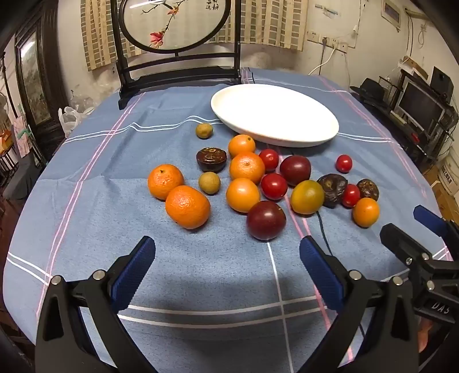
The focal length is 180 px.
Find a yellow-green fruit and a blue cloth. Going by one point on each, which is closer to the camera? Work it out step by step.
Yellow-green fruit: pixel (209, 180), depth ≈ 20.2 cm
Blue cloth: pixel (220, 301), depth ≈ 13.5 cm
Depths: 13.5 < 20.2
Closer: blue cloth
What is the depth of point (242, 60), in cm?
93.2
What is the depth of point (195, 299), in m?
0.135
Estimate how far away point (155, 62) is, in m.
0.377
